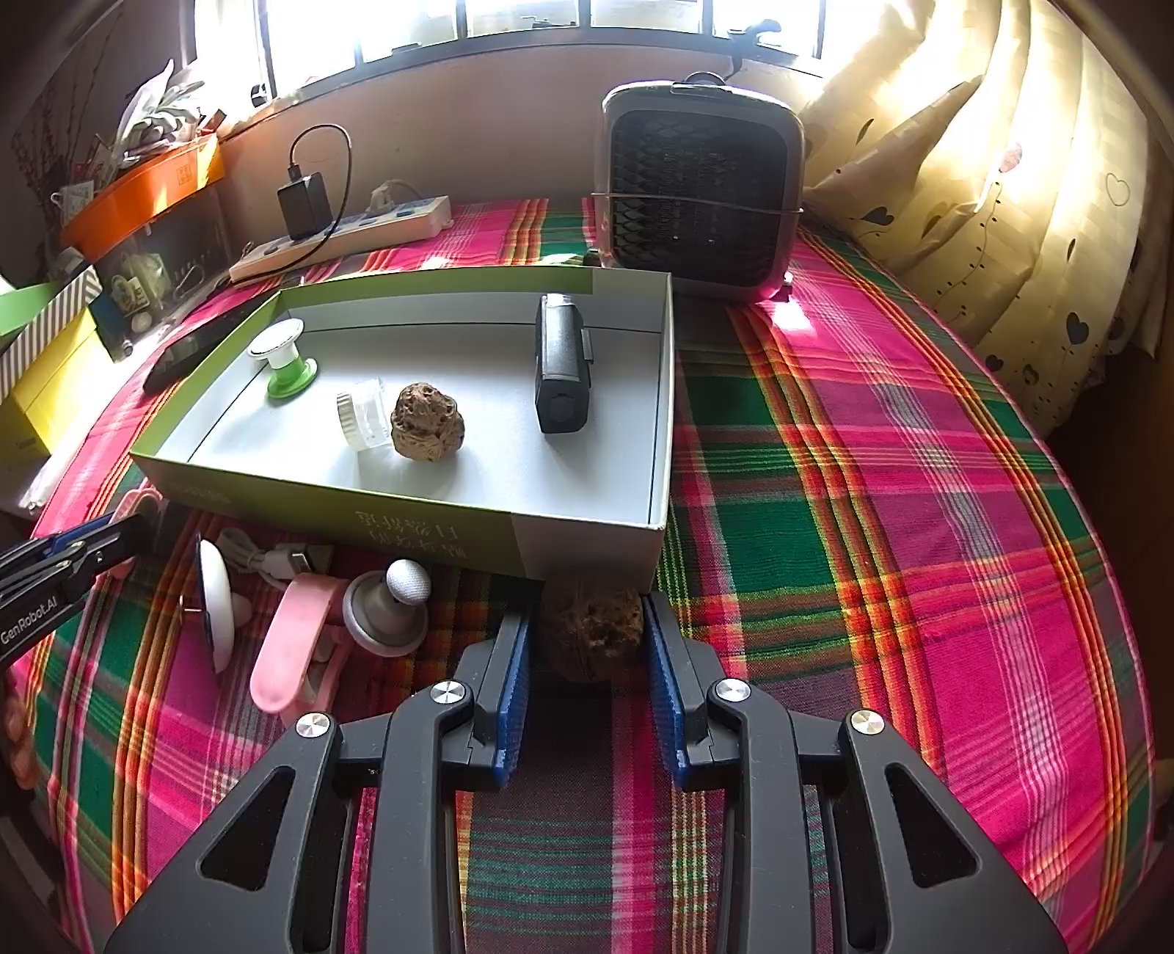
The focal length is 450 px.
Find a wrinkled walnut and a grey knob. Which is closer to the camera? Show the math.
Wrinkled walnut: pixel (428, 424), depth: about 14.9 cm
Grey knob: pixel (389, 606), depth: about 11.0 cm
Depths: 11.0 < 14.9
Closer to the camera: grey knob
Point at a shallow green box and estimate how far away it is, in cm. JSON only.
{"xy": [588, 547], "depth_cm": 11.5}
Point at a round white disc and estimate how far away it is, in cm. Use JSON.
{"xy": [217, 602], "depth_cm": 9.9}
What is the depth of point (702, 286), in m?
0.235
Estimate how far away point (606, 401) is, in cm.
18.6
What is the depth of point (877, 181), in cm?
31.2
